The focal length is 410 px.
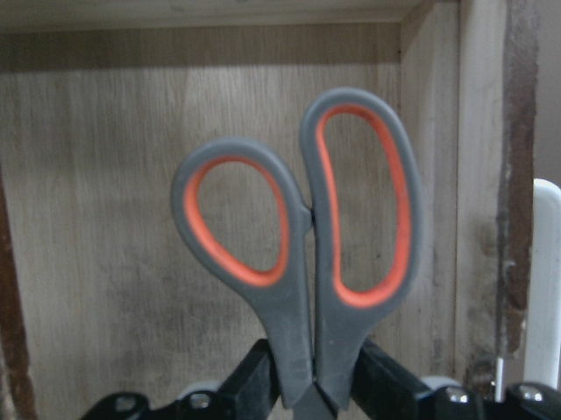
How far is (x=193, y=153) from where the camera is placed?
0.13 metres

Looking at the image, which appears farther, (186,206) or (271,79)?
(271,79)

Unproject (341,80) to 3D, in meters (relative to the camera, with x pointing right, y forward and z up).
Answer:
(0.027, 0.185, 0.060)

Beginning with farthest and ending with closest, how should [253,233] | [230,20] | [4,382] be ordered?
[253,233] → [230,20] → [4,382]

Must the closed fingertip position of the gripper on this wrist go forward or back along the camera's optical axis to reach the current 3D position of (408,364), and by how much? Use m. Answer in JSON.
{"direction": "forward", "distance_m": 0.040}

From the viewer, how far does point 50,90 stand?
7.16 inches

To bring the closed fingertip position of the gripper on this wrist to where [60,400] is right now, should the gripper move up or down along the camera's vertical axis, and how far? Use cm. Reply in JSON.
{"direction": "down", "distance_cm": 3.7}

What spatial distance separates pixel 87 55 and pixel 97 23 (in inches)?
0.61

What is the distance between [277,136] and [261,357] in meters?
0.10

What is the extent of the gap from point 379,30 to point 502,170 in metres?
0.09

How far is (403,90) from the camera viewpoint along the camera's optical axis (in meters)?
0.19

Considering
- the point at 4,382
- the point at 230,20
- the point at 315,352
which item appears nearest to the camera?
the point at 4,382

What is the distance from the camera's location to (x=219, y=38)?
17.9 cm

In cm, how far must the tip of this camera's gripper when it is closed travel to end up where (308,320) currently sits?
3.0

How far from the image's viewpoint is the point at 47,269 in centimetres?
19.2

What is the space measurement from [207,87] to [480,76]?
0.366ft

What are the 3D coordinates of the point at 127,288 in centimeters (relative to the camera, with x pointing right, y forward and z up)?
(-7.4, 19.5, -3.7)

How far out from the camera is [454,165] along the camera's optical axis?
16.5 cm

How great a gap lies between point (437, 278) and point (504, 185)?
0.06 metres

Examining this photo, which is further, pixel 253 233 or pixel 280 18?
pixel 253 233

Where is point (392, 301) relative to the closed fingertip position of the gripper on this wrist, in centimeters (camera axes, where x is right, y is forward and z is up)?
(2.3, -3.1, 2.9)

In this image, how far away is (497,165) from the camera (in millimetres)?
134

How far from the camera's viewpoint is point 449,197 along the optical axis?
167 mm

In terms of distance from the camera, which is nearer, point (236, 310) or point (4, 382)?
point (4, 382)

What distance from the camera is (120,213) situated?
0.19m

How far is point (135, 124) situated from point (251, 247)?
0.255ft

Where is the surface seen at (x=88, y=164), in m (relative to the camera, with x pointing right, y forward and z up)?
(-0.089, 0.187, 0.022)
